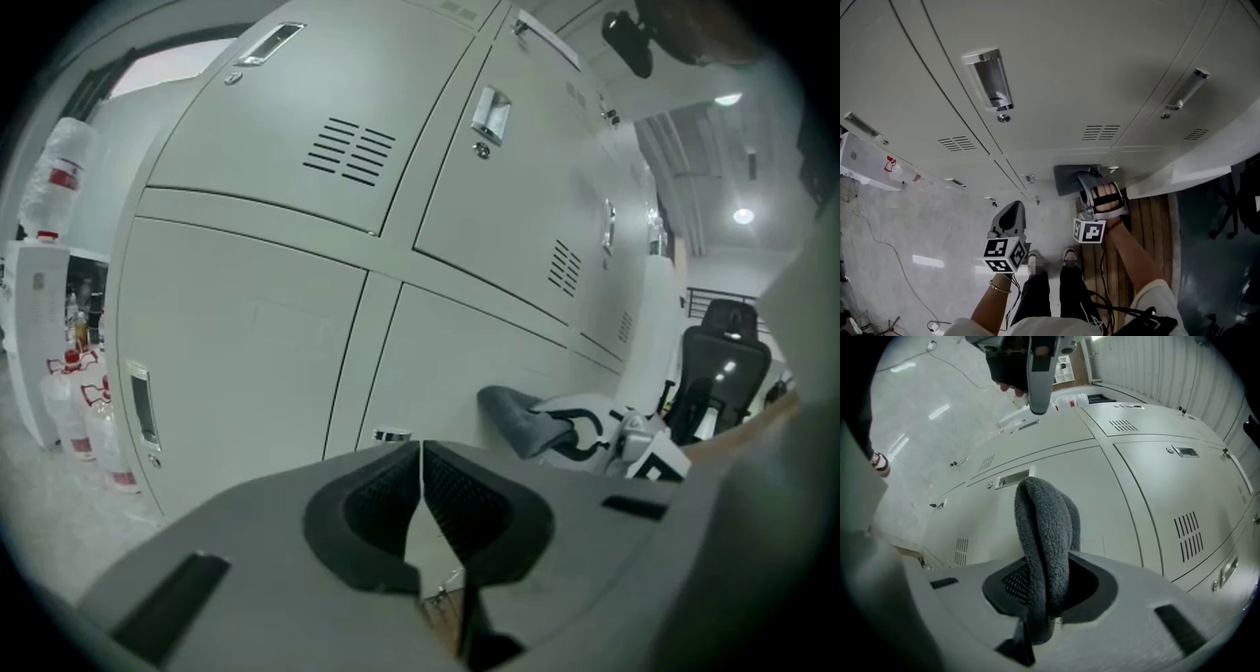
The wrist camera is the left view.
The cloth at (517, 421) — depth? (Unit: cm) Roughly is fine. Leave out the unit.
18

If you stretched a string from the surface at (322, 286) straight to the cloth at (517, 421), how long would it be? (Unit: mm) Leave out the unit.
218

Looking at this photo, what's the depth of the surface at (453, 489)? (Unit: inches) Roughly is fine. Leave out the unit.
3

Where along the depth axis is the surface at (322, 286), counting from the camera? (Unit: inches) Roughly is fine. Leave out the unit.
6

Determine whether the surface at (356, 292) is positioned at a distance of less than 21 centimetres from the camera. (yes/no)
Yes.

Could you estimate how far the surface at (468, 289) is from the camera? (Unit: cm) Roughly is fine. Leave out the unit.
20

